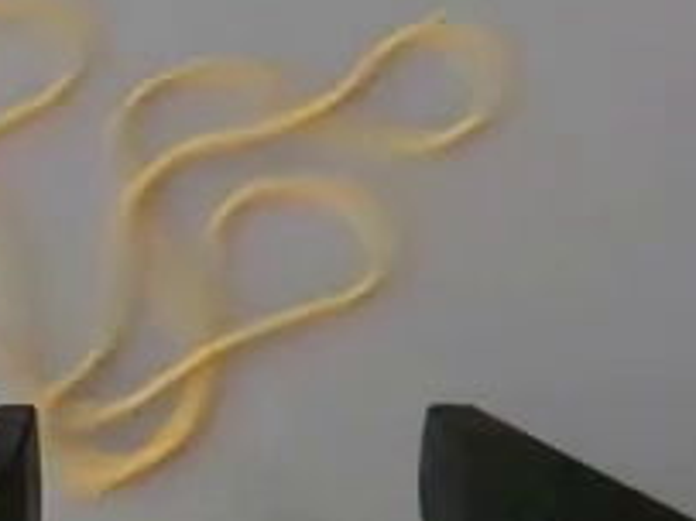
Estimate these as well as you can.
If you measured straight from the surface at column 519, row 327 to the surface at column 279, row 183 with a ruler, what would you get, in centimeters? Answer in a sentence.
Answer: The surface at column 279, row 183 lies at a distance from the surface at column 519, row 327 of about 5.7 centimetres.
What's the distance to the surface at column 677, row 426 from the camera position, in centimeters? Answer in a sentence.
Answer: The depth of the surface at column 677, row 426 is 22.3 centimetres.
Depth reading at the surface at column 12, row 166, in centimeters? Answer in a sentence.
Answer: The surface at column 12, row 166 lies at roughly 23.6 centimetres from the camera.
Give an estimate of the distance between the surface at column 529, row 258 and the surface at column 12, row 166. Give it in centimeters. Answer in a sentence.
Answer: The surface at column 529, row 258 and the surface at column 12, row 166 sit about 11.1 centimetres from each other.
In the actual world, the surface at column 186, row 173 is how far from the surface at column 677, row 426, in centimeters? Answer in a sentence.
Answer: The actual distance between the surface at column 186, row 173 and the surface at column 677, row 426 is close to 10.8 centimetres.
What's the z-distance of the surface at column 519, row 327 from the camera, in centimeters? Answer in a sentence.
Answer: The distance between the lens and the surface at column 519, row 327 is 22.9 centimetres.
